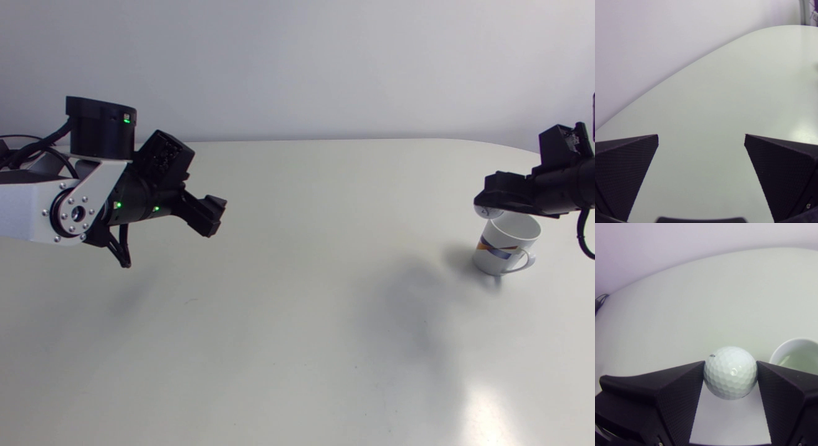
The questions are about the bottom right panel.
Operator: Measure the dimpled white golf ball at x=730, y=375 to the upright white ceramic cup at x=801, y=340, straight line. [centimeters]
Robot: I get 9.9cm.
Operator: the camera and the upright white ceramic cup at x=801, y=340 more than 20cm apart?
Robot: no
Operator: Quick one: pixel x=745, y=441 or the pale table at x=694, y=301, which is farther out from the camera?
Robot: the pale table at x=694, y=301
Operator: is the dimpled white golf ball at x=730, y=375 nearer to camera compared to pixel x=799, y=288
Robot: yes
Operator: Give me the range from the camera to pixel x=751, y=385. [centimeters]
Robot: Depth: 11.9cm.
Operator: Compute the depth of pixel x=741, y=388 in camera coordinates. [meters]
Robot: Pixel x=741, y=388 sits about 0.114m away.
